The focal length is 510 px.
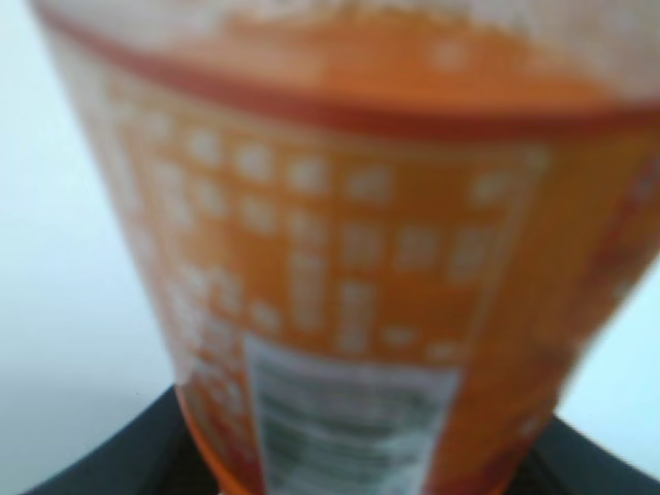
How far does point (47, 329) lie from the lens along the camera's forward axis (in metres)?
0.193

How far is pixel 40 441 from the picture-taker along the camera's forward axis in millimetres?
162

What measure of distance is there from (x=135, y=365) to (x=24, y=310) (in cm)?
5.3

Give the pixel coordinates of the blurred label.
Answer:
(351,267)

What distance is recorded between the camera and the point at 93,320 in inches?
7.77

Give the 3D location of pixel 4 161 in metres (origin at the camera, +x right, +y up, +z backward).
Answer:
(-0.166, 0.035, -0.261)

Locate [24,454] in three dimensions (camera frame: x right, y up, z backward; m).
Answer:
(-0.095, -0.069, -0.158)

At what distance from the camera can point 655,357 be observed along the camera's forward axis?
0.195 metres

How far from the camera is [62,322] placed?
0.641 ft

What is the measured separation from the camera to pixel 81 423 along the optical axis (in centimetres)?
16.8

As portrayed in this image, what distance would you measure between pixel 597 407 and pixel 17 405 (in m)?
0.197

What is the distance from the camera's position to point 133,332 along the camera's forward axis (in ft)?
0.636

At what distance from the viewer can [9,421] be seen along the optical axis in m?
0.165

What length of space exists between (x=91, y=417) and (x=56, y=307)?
52 mm
